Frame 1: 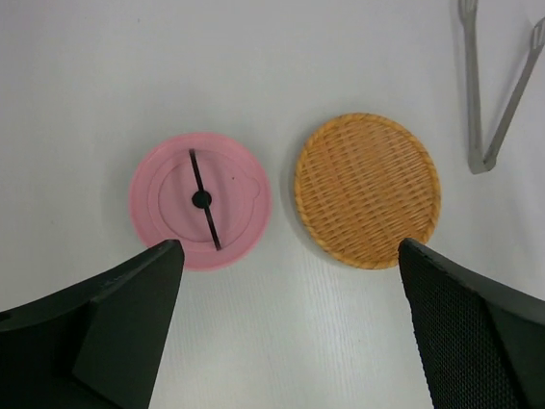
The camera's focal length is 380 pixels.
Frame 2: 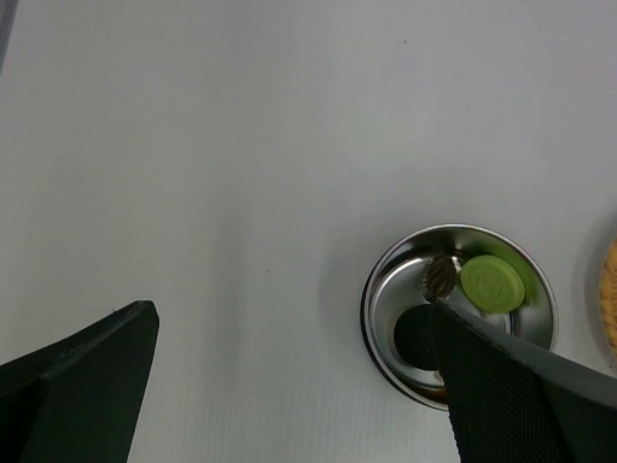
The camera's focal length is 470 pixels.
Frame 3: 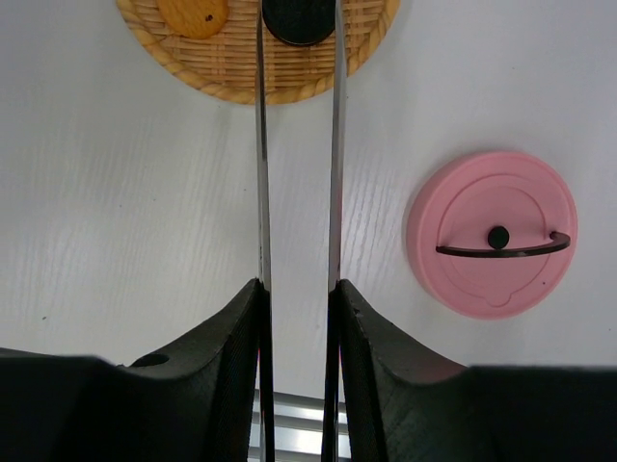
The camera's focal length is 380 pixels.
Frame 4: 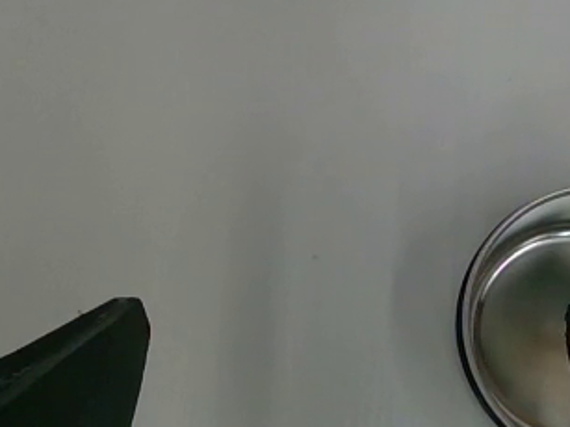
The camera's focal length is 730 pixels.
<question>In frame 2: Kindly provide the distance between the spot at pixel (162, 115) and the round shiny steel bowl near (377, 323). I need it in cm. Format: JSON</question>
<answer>{"value_cm": 25.6}</answer>
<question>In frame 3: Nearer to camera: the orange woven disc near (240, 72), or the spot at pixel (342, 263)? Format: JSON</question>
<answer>{"value": "orange woven disc near (240, 72)"}</answer>
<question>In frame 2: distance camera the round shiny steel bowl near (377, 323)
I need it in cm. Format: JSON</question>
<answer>{"value_cm": 34.9}</answer>
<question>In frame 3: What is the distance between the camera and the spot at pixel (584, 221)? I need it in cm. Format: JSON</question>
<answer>{"value_cm": 28.9}</answer>
